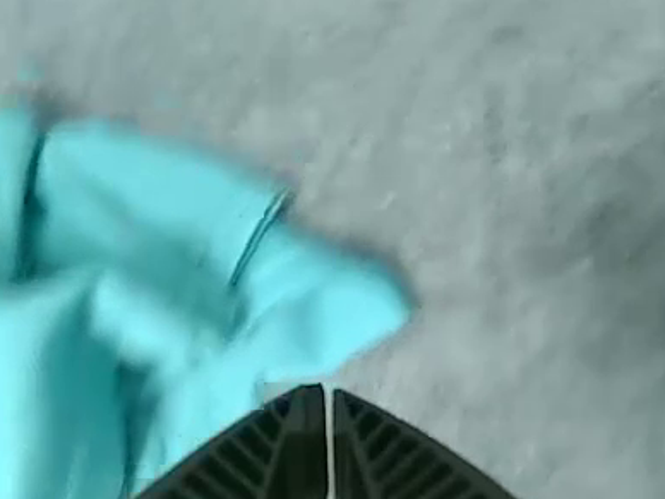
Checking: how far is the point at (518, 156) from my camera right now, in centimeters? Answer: It's about 17.7 cm away.
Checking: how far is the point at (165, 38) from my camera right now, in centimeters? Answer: It's about 20.1 cm away.
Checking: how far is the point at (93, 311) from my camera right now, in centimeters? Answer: It's about 19.4 cm away.
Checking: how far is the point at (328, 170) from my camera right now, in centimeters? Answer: It's about 18.9 cm away.
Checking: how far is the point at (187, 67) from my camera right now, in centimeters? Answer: It's about 20.0 cm away.
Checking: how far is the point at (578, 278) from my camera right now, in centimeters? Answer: It's about 17.5 cm away.
